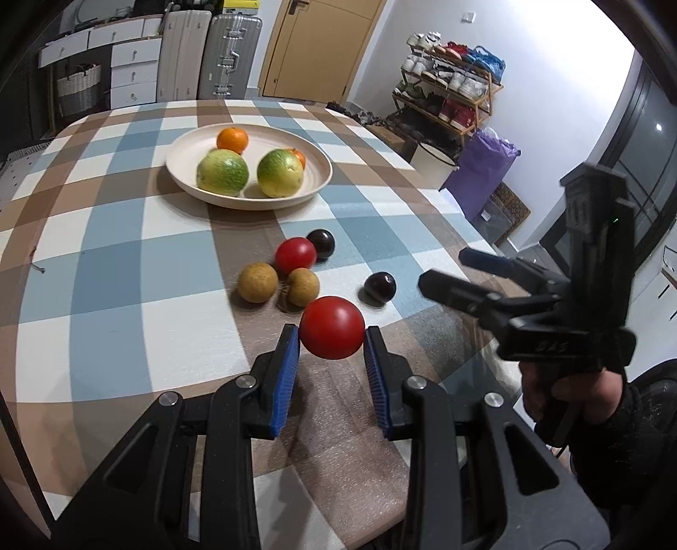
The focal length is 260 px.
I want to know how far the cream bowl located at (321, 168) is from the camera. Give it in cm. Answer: 31.2cm or so.
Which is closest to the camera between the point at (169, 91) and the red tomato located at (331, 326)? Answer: the red tomato located at (331, 326)
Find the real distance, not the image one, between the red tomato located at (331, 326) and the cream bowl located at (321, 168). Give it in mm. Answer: Straight line: 248mm.
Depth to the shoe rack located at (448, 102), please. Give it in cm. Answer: Roughly 123.1cm.
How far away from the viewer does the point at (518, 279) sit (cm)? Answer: Close to 18.7cm.
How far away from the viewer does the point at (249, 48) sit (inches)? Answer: About 46.7in.
